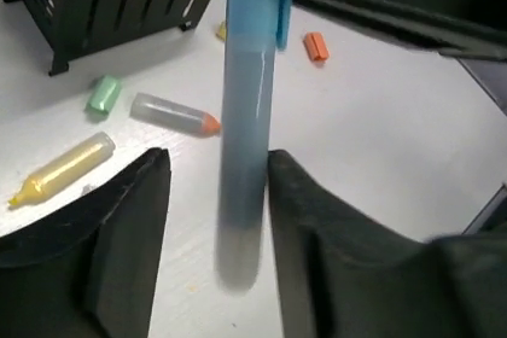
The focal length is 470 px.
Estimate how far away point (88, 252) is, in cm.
7.4
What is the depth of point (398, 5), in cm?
12.8
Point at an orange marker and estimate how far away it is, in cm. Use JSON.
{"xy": [316, 47], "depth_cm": 62.0}
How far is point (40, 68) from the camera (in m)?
0.464
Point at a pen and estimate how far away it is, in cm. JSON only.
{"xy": [257, 7], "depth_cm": 13.0}
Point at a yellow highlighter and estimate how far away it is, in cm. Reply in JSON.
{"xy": [82, 158], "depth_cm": 42.4}
